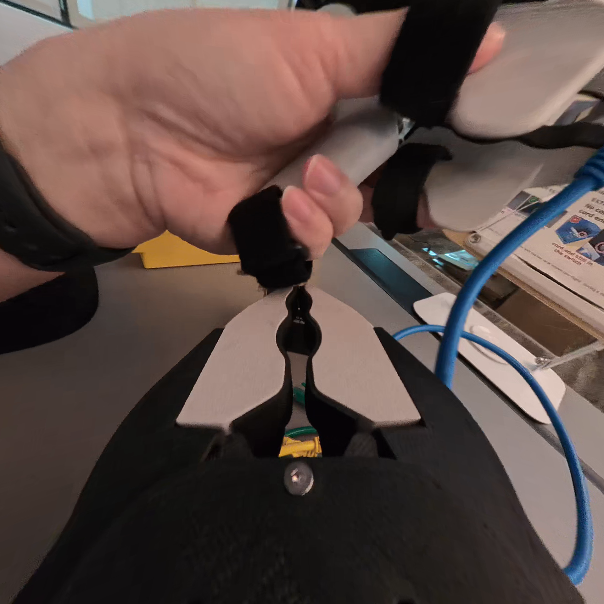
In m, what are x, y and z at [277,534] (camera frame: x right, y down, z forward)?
(-0.004, 0.040, 0.043)

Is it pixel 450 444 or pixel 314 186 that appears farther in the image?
pixel 314 186

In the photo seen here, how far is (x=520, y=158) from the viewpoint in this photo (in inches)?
4.20

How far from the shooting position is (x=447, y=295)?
1.637 ft

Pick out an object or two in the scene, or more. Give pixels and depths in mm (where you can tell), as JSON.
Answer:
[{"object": "grey table", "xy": [131, 343], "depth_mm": 220}, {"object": "blue cord", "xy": [457, 310]}, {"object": "white plate", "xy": [490, 359]}]

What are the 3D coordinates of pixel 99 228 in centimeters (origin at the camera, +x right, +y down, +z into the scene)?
(-7.2, -2.6, 9.0)

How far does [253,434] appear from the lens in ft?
0.226

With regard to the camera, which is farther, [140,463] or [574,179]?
[574,179]

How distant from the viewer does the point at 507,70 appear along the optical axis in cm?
7.4

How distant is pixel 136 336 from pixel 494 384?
43.4cm

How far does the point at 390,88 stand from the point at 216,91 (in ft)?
0.173

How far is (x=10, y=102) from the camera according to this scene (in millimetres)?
72

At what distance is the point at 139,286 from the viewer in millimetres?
269

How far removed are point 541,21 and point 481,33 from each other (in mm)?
26

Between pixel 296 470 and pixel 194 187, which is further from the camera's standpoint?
pixel 194 187

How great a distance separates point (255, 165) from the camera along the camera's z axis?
97mm

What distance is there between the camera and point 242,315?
4.07 inches
